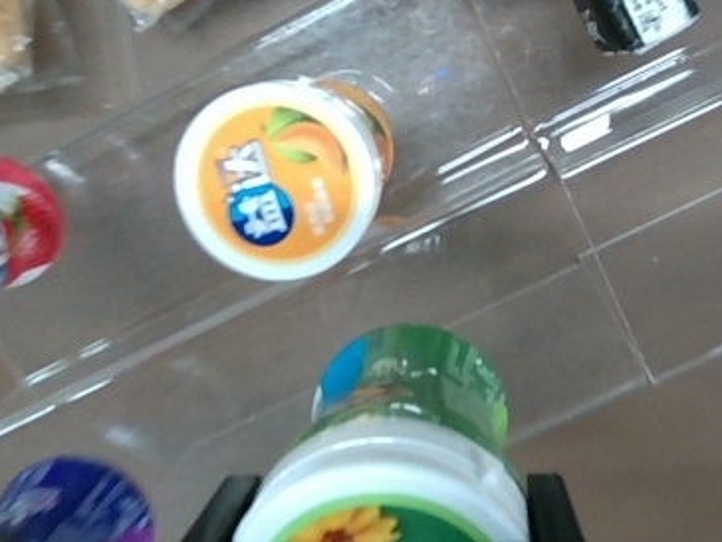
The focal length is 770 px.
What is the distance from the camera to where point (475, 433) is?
0.478ft

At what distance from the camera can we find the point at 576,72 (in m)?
0.347

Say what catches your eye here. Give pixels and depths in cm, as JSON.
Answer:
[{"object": "orange-lidded jar", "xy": [282, 179], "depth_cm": 21.0}]

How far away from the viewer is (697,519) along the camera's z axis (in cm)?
40.0

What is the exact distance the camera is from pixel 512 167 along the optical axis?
358mm

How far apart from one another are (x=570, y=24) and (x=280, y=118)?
0.194 metres

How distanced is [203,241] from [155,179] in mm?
185

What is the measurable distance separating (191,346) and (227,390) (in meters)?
0.020

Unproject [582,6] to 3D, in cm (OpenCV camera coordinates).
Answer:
(7.1, -8.5, 23.7)

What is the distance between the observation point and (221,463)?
268mm

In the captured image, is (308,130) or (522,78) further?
(522,78)

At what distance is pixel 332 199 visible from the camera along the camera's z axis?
0.209m

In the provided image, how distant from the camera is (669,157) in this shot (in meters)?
0.343

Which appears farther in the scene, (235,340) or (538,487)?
(235,340)

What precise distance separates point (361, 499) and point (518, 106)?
268 millimetres

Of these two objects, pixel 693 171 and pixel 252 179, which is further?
pixel 693 171

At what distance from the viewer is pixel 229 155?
21.2 centimetres

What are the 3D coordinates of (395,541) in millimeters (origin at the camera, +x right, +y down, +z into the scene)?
(6, 43, 125)
